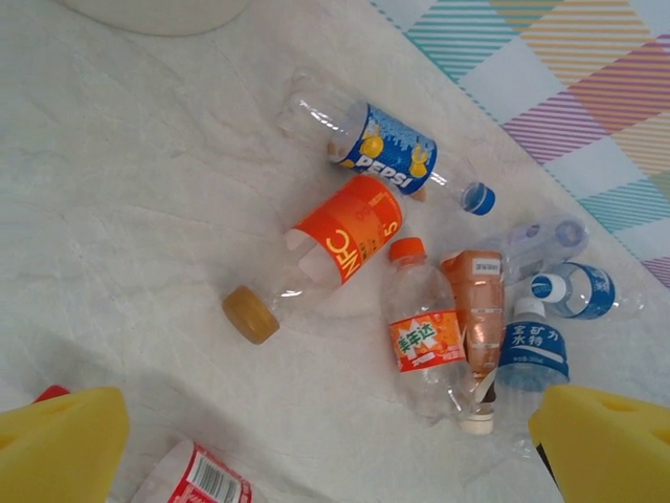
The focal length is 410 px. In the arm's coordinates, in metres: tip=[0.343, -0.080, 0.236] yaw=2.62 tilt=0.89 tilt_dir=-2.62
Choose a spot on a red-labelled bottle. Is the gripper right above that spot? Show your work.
Red-labelled bottle: pixel (199, 476)
Where the gripper would land: (157, 384)
Error right in the picture ≈ 0.016 m
Error up in the picture ≈ -0.046 m
Picture right, in the arm's axes = (cos(yaw), sin(yaw)) = (cos(2.62), sin(2.62)) = (-0.867, 0.498)
Picture up, in the arm's axes = (-sin(yaw), cos(yaw)) = (-0.498, -0.867)
Move = error right × picture right + error up × picture up = 0.016 × (-0.867, 0.498) + (-0.046) × (-0.498, -0.867) = (0.009, 0.048) m
New position = tip + move = (0.343, -0.080) + (0.009, 0.048) = (0.352, -0.032) m
Distance to move = √(0.009² + 0.048²) = 0.049 m
Lined up (within 0.02 m)? 0.049 ≥ 0.02, so no
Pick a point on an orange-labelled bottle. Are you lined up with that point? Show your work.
Orange-labelled bottle: pixel (345, 225)
Where the gripper would land: (157, 384)
Error right in the picture ≈ 0.105 m
Error up in the picture ≈ 0.109 m
Picture right, in the arm's axes = (cos(yaw), sin(yaw)) = (cos(2.62), sin(2.62)) = (-0.867, 0.498)
Picture up, in the arm's axes = (-sin(yaw), cos(yaw)) = (-0.498, -0.867)
Move = error right × picture right + error up × picture up = 0.105 × (-0.867, 0.498) + 0.109 × (-0.498, -0.867) = (-0.145, -0.042) m
New position = tip + move = (0.343, -0.080) + (-0.145, -0.042) = (0.198, -0.122) m
Distance to move = √((-0.145)² + (-0.042)²) = 0.151 m
Lined up (within 0.02 m)? 0.151 ≥ 0.02, so no
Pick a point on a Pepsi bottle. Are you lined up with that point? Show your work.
Pepsi bottle: pixel (385, 151)
Where the gripper would land: (157, 384)
Error right in the picture ≈ 0.148 m
Error up in the picture ≈ 0.182 m
Picture right, in the arm's axes = (cos(yaw), sin(yaw)) = (cos(2.62), sin(2.62)) = (-0.867, 0.498)
Picture up, in the arm's axes = (-sin(yaw), cos(yaw)) = (-0.498, -0.867)
Move = error right × picture right + error up × picture up = 0.148 × (-0.867, 0.498) + 0.182 × (-0.498, -0.867) = (-0.219, -0.084) m
New position = tip + move = (0.343, -0.080) + (-0.219, -0.084) = (0.124, -0.164) m
Distance to move = √((-0.219)² + (-0.084)²) = 0.235 m
Lined up (within 0.02 m)? 0.235 ≥ 0.02, so no
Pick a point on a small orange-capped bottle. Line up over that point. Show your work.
Small orange-capped bottle: pixel (424, 335)
Where the gripper would land: (157, 384)
Error right in the picture ≈ 0.187 m
Error up in the picture ≈ 0.034 m
Picture right, in the arm's axes = (cos(yaw), sin(yaw)) = (cos(2.62), sin(2.62)) = (-0.867, 0.498)
Picture up, in the arm's axes = (-sin(yaw), cos(yaw)) = (-0.498, -0.867)
Move = error right × picture right + error up × picture up = 0.187 × (-0.867, 0.498) + 0.034 × (-0.498, -0.867) = (-0.179, 0.064) m
New position = tip + move = (0.343, -0.080) + (-0.179, 0.064) = (0.164, -0.016) m
Distance to move = √((-0.179)² + 0.064²) = 0.190 m
Lined up already (within 0.02 m)? 0.190 ≥ 0.02, so no
